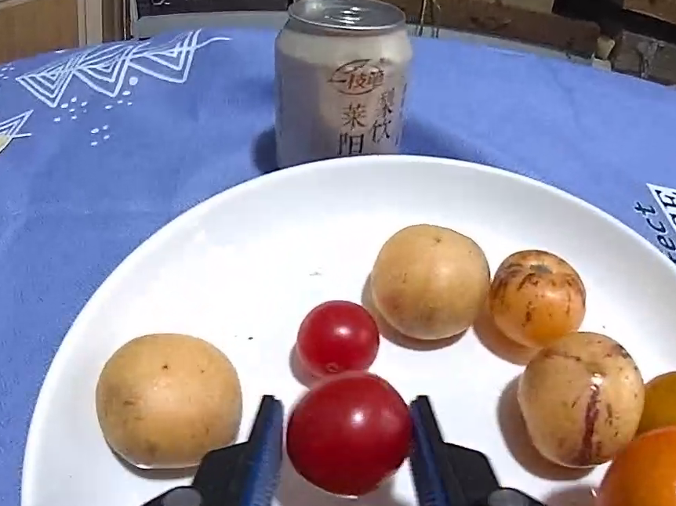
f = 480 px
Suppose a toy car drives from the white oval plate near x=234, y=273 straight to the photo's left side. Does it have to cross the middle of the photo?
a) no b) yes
a
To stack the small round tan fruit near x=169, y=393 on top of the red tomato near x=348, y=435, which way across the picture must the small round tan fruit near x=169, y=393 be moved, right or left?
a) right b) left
a
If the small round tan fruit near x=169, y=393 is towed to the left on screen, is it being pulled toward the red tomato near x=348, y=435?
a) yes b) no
b
